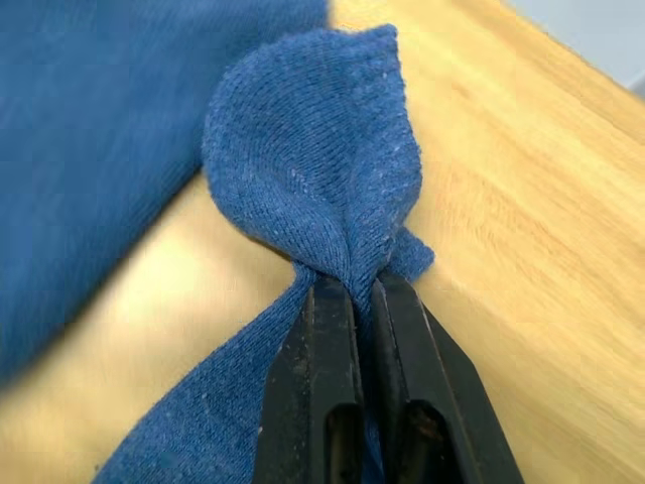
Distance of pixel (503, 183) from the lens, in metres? Approx. 0.127 metres
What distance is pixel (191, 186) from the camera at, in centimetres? Approx. 11.0 centimetres
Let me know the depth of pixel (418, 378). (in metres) Approx. 0.064 metres
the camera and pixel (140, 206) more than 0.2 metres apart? No
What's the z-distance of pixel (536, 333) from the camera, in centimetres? Approx. 11.6 centimetres
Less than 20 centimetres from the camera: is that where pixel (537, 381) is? Yes
